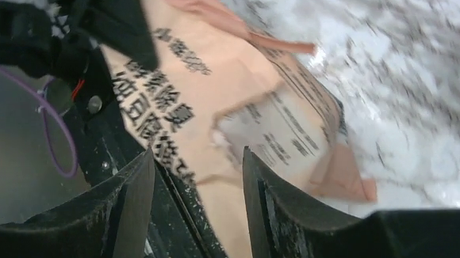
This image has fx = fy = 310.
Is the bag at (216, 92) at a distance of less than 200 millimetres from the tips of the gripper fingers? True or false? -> true
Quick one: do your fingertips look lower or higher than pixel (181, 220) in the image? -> higher
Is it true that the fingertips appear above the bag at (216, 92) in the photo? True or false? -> false
